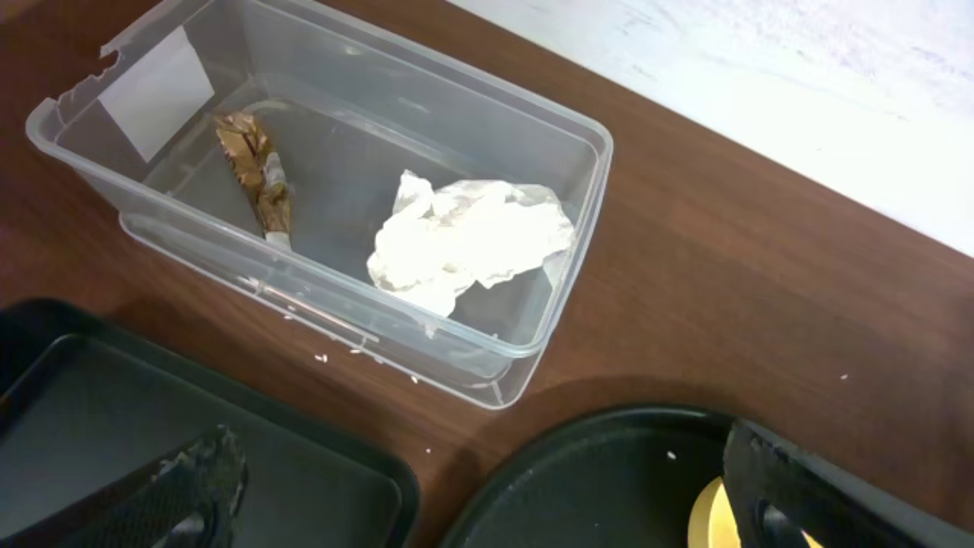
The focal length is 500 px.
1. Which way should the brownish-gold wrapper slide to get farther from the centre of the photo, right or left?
left
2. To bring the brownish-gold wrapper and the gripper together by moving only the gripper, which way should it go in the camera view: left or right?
left
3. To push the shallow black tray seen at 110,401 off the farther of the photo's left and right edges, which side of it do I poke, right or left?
left
